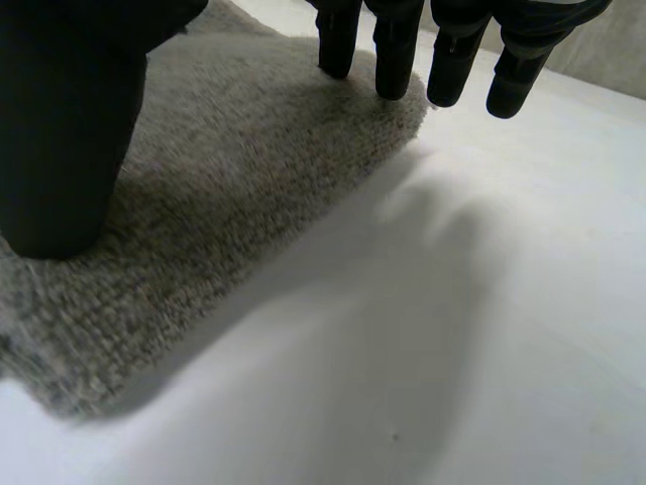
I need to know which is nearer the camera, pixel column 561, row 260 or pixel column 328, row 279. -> Pixel column 328, row 279, it seems.
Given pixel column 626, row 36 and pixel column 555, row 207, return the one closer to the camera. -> Closer: pixel column 555, row 207
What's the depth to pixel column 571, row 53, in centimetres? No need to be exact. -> About 55 cm from the camera.
